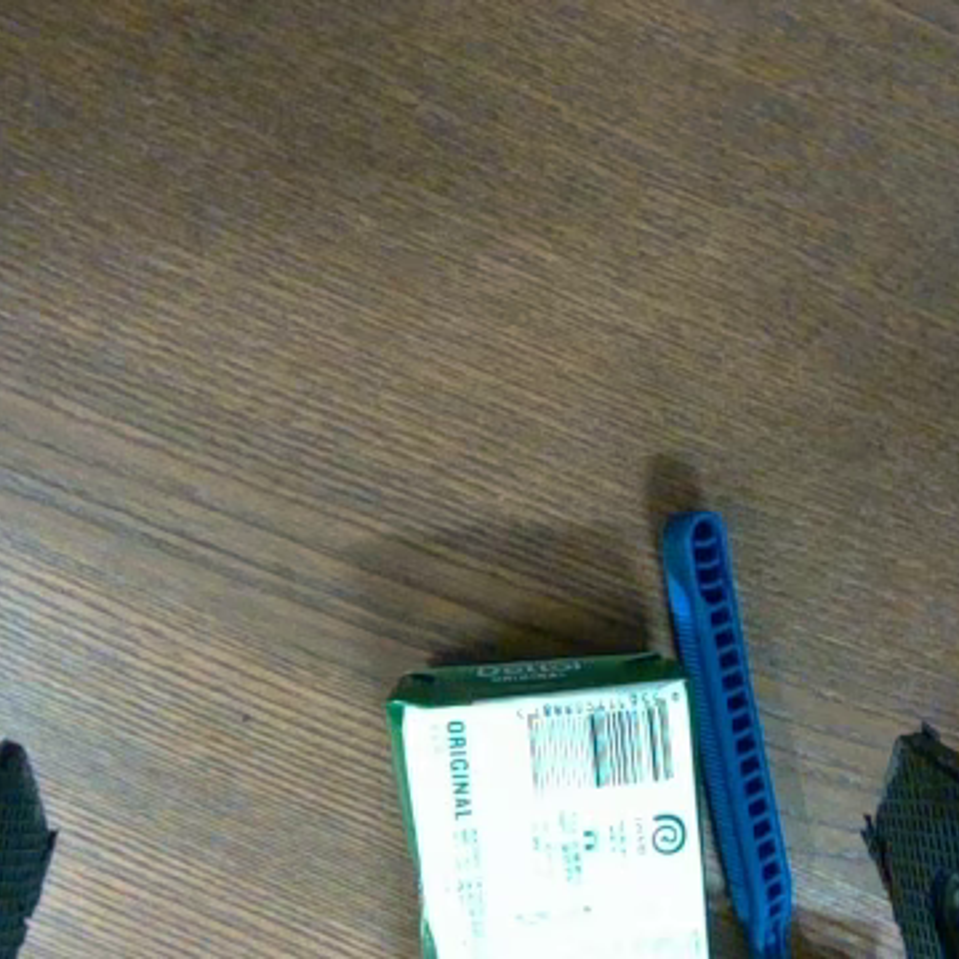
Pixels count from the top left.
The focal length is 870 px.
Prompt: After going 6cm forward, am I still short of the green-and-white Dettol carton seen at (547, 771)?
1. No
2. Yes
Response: 1. No

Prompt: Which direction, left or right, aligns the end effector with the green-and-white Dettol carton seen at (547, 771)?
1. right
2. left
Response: 1. right

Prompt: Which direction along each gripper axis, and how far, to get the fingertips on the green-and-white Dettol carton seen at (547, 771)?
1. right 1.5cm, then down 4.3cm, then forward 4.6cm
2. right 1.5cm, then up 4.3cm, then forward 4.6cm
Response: 1. right 1.5cm, then down 4.3cm, then forward 4.6cm

